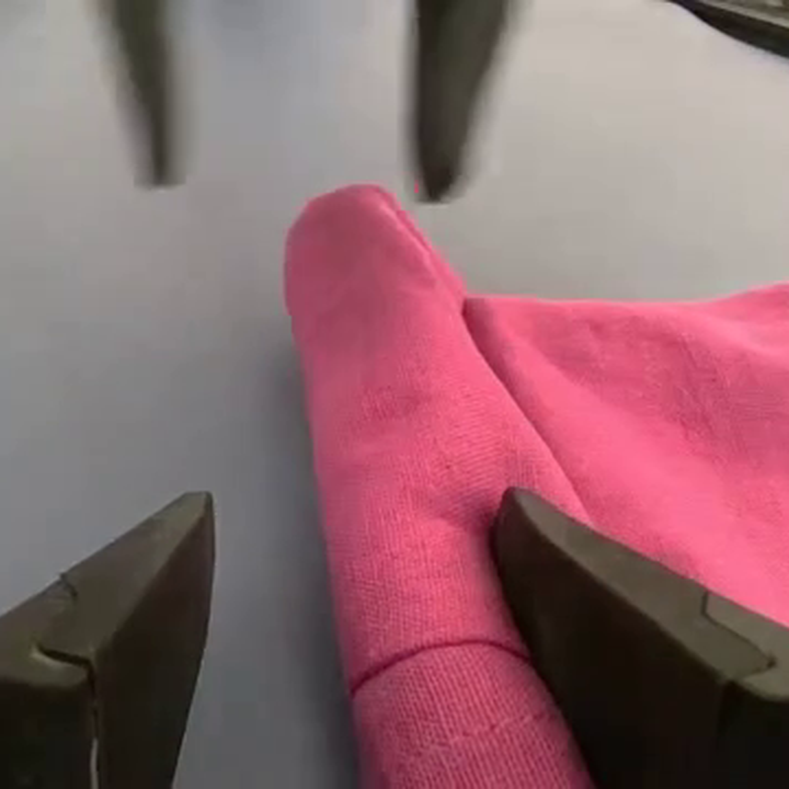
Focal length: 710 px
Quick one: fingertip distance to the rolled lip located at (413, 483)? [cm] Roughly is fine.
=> 1
